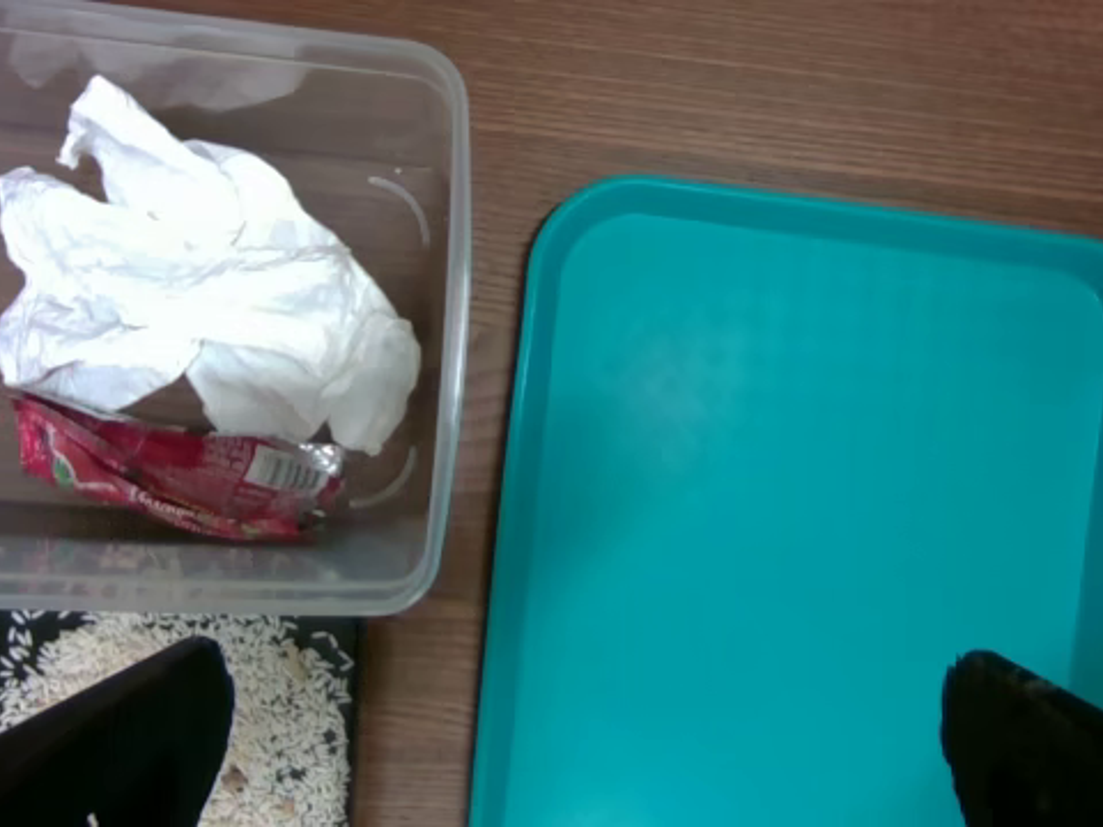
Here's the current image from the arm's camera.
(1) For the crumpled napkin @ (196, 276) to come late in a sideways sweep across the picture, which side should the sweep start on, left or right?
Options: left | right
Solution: right
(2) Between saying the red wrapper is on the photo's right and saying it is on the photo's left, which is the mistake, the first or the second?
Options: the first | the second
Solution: the first
